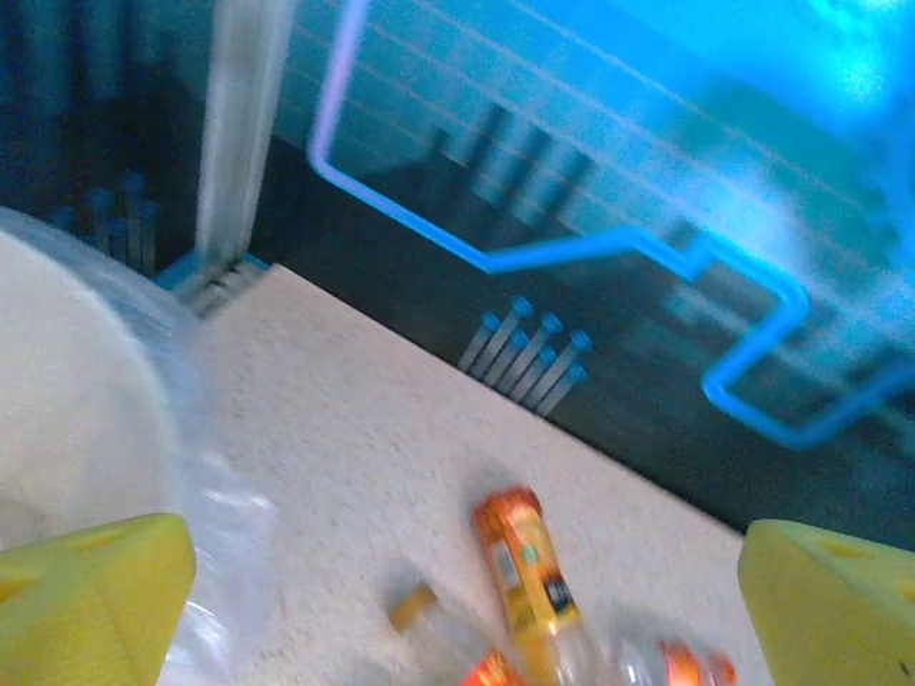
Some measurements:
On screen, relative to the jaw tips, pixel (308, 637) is lower.
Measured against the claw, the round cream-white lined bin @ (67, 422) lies left.
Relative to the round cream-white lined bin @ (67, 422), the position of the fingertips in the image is lower.
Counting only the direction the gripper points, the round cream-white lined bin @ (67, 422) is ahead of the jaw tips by 10 centimetres.
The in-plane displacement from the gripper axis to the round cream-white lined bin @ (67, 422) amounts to 15 centimetres left and 5 centimetres down.
